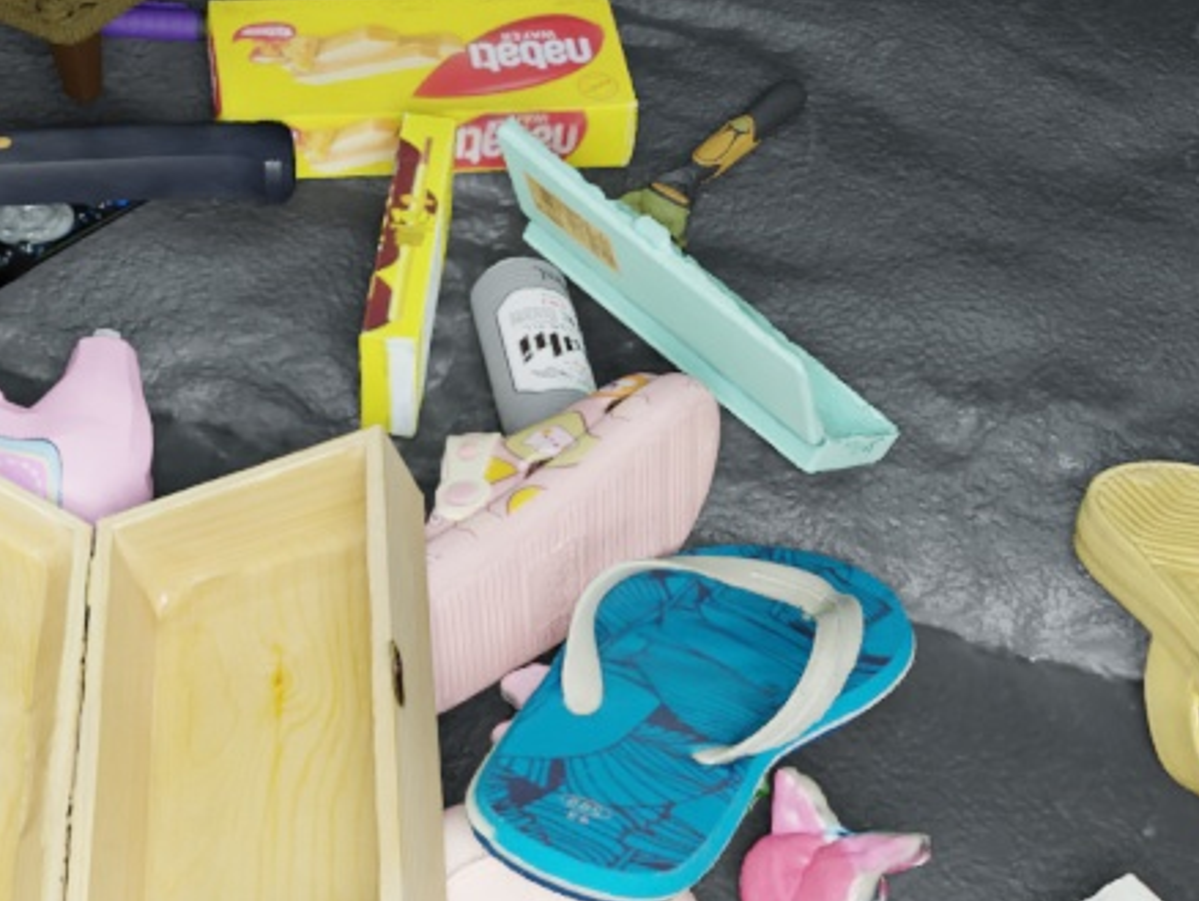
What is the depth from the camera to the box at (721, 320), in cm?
109.2
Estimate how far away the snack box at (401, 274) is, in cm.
112.3
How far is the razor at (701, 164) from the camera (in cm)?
122.5
